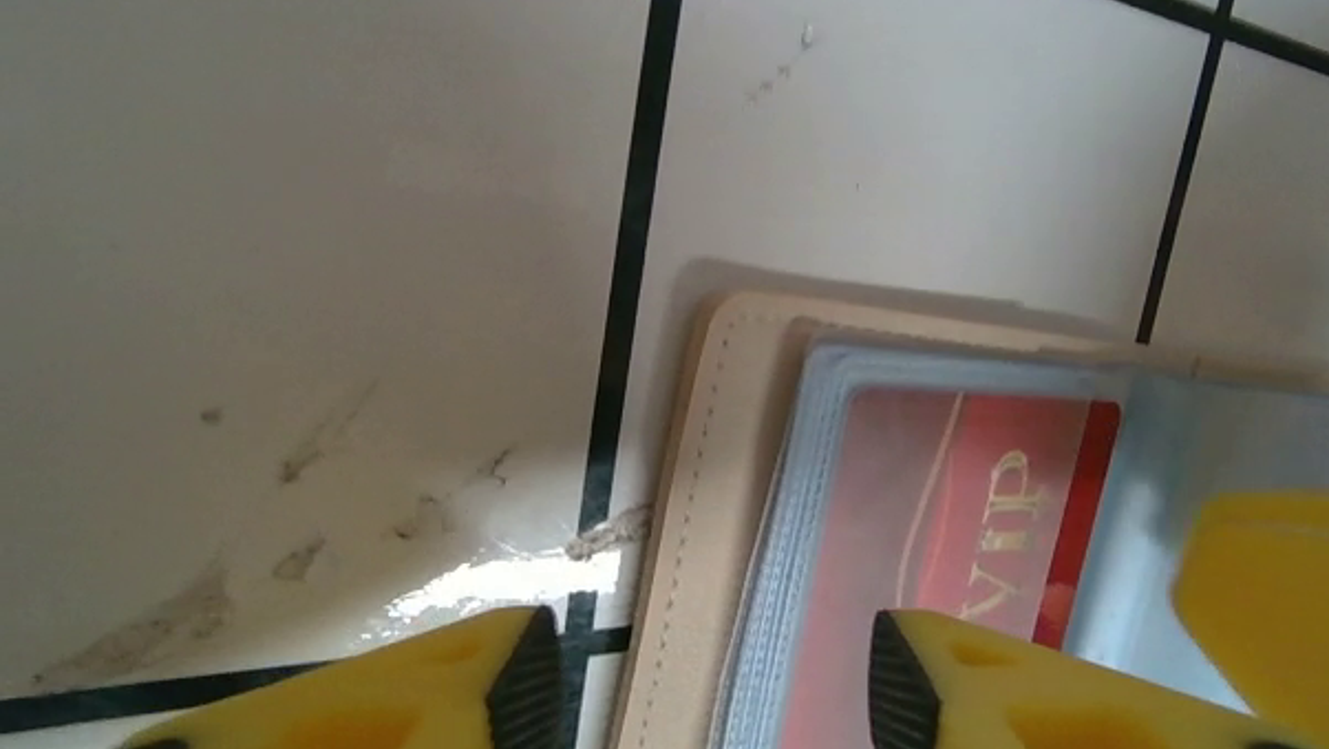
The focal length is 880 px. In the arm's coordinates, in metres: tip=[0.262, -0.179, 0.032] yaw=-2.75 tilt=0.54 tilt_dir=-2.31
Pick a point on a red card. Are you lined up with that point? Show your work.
Red card: at (972, 502)
Spot straight below the gripper: (624, 551)
Offset right in the picture ≈ 0.052 m
Offset up in the picture ≈ 0.000 m
Picture right, in the arm's axes = (cos(yaw), sin(yaw)) = (cos(-2.75), sin(-2.75)) = (-0.924, -0.382)
Picture up, in the arm's axes = (-sin(yaw), cos(yaw)) = (0.382, -0.924)
Move = offset right × picture right + offset up × picture up = 0.052 × (-0.924, -0.382) + 0.000 × (0.382, -0.924) = (-0.048, -0.020) m
Target = tip + move = (0.262, -0.179) + (-0.048, -0.020) = (0.214, -0.199) m
Length of the move = √((-0.048)² + (-0.020)²) = 0.052 m
Lined up (within 0.02 m)? 0.052 ≥ 0.02, so no
